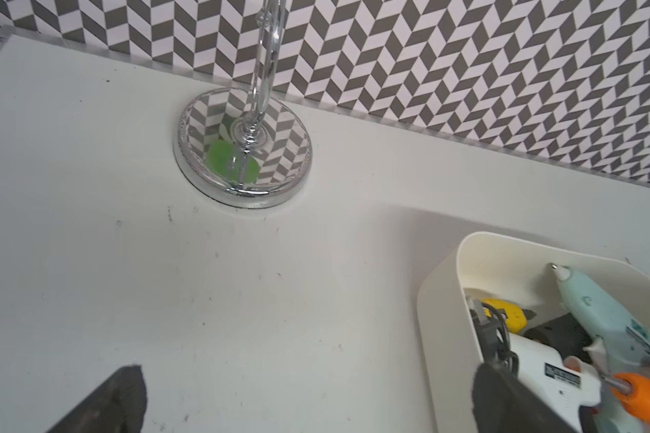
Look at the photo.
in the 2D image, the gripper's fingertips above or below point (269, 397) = above
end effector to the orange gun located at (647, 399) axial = 96 millimetres
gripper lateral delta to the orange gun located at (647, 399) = 280 millimetres to the right
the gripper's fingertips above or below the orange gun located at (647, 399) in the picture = above
